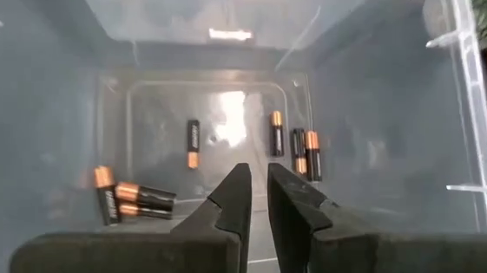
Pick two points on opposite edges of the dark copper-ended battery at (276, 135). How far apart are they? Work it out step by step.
Real size ≈ 4.4 cm
Edge pixels: (276, 111), (276, 156)
Apparent size = 156 − 111 = 45 px
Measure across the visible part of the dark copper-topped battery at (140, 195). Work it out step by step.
Real size ≈ 5.0 cm
Edge pixels: (115, 189), (173, 203)
Apparent size = √((173 − 115)² + (203 − 189)²) = 60 px
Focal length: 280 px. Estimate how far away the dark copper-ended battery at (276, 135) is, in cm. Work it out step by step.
Distance from the camera = focal length × real size ÷ apparent size = 280 × 4.4 ÷ 45 = 27.4 cm
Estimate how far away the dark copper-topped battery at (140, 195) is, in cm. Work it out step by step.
Distance from the camera = focal length × real size ÷ apparent size = 280 × 5.0 ÷ 60 = 23.3 cm
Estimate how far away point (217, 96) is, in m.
0.28
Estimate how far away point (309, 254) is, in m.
0.06
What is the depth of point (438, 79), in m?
0.18
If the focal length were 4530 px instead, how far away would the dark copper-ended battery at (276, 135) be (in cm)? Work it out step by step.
Distance from the camera = focal length × real size ÷ apparent size = 4530 × 4.4 ÷ 45 = 442.9 cm
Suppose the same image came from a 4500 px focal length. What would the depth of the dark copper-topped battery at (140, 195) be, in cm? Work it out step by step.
Distance from the camera = focal length × real size ÷ apparent size = 4500 × 5.0 ÷ 60 = 375.0 cm
